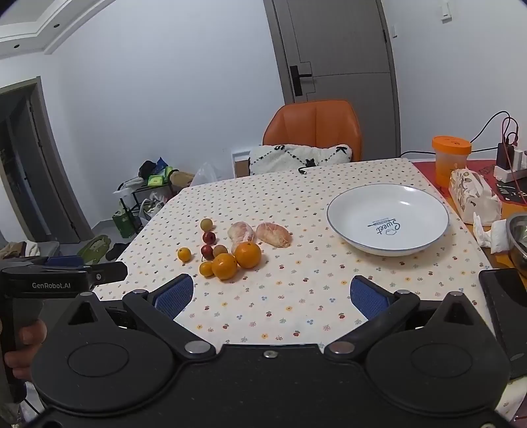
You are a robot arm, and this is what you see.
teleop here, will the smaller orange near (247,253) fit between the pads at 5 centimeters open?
Yes
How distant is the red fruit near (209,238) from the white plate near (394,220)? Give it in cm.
The estimated distance from the red fruit near (209,238) to the white plate near (394,220) is 33.1 centimeters.
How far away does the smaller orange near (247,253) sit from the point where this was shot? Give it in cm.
The smaller orange near (247,253) has a depth from the camera of 35.6 centimeters.
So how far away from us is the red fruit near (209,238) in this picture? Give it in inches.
Along the camera's viewing axis, the red fruit near (209,238) is 17.4 inches out.
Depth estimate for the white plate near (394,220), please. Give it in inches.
The estimated depth of the white plate near (394,220) from the camera is 15.2 inches.
